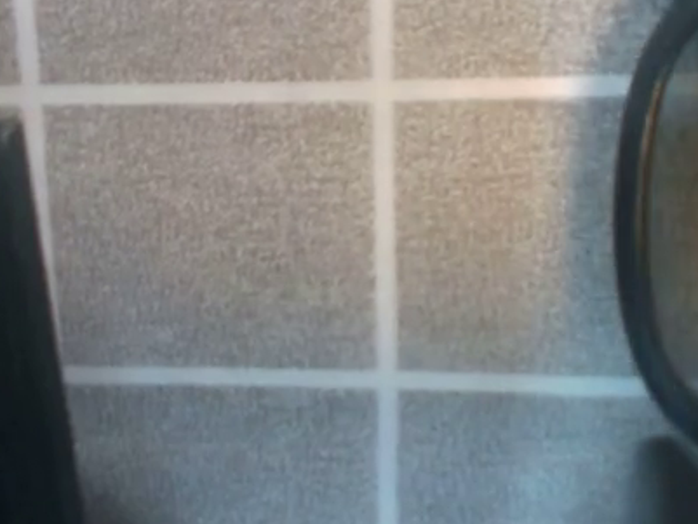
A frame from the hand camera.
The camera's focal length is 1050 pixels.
(1) At what distance from the camera does pixel (72,220) appear? Use mm. Roughly is fine.
Solution: 165 millimetres
(2) Report the depth value at pixel (406,326). Use mm. Roughly is fine.
Solution: 157 millimetres
(3) dist pixel (406,326) to pixel (161,25)? Use mm. Roughly is fine.
Solution: 56 millimetres
